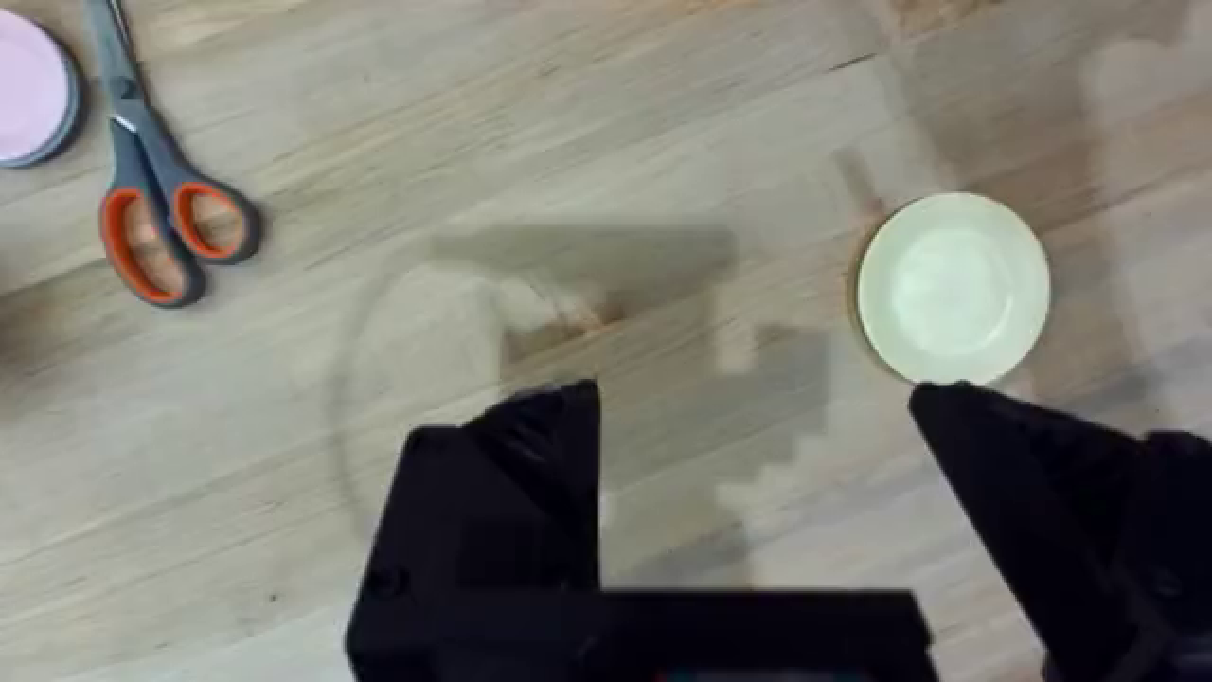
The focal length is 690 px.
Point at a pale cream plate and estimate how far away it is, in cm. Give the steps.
Location: (953, 287)
Opposite edges: (853, 287), (1050, 287)
Apparent size = 1050 - 853 = 197 px
True size ≈ 11.8 cm
Depth = focal length × true size / apparent size = 690 × 11.8 / 197 = 41.3 cm
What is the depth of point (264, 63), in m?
0.39
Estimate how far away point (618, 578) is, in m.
0.41
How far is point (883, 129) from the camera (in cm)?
40.5
